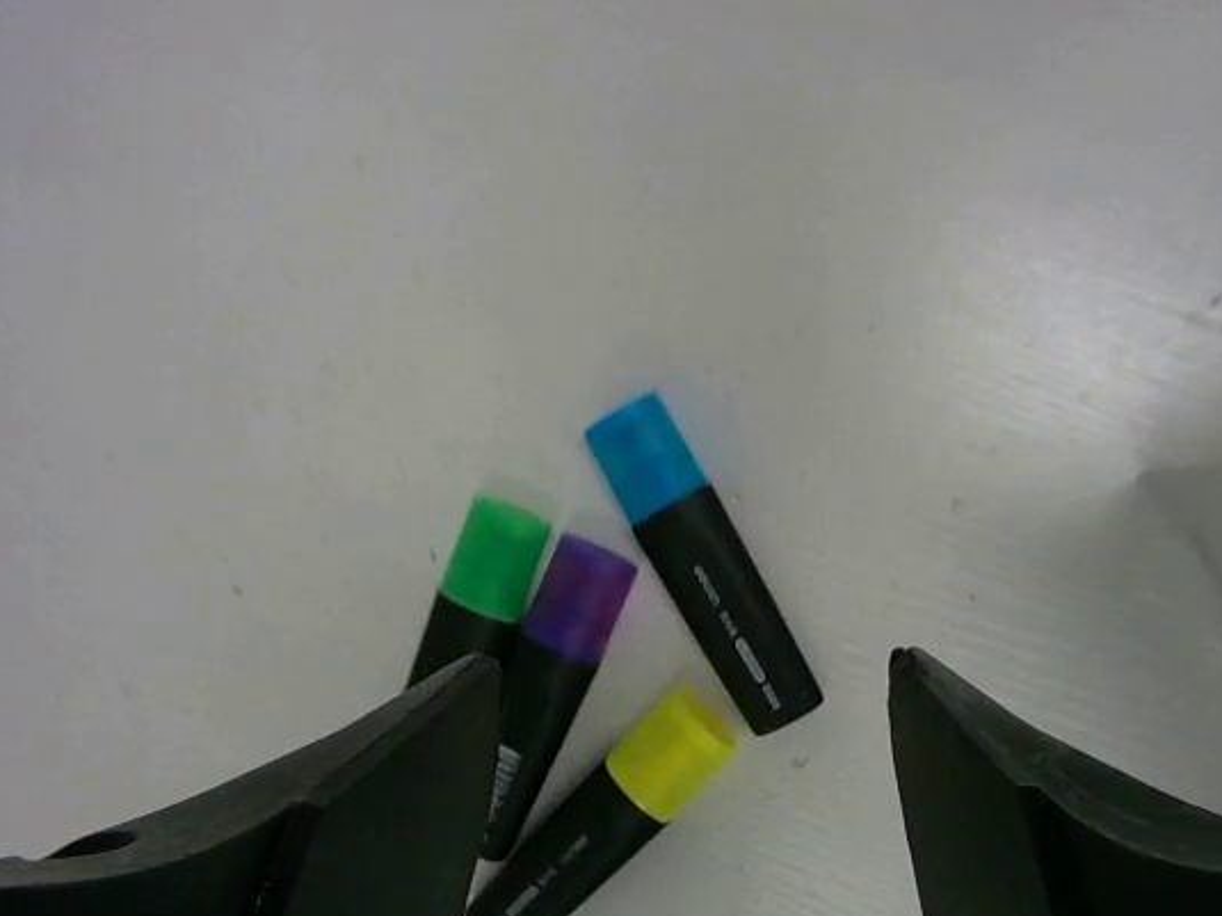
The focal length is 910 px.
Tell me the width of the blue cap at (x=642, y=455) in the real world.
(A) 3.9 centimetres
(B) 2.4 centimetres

B

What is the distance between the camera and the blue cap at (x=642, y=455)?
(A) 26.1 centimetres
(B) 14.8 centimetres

A

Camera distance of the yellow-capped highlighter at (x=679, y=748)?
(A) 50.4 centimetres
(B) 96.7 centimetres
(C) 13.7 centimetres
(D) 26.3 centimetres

D

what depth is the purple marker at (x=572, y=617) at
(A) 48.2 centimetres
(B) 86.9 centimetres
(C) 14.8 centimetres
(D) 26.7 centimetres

D

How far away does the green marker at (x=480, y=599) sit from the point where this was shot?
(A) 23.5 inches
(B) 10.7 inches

B

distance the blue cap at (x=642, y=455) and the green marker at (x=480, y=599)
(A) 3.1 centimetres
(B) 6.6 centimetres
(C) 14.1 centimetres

B

